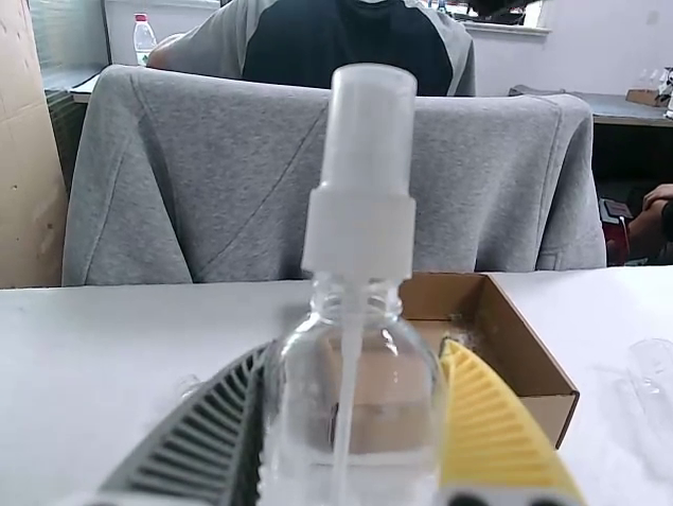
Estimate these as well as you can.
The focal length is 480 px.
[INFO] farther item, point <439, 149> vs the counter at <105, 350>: point <439, 149>
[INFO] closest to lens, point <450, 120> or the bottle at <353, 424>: the bottle at <353, 424>
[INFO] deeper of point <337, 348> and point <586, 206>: point <586, 206>
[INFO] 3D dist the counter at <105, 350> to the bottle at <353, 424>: 33 centimeters
